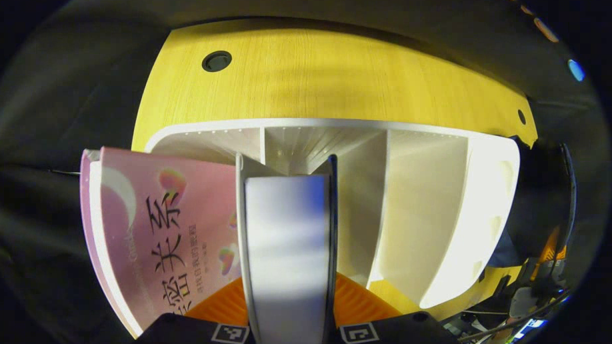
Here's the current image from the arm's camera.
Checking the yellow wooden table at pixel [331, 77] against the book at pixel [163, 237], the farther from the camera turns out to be the yellow wooden table.
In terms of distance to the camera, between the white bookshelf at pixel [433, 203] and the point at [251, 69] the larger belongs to the point at [251, 69].
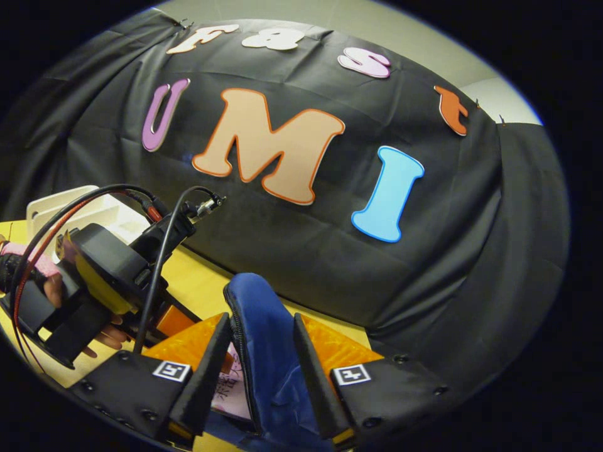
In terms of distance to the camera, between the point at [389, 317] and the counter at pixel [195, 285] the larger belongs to the point at [389, 317].
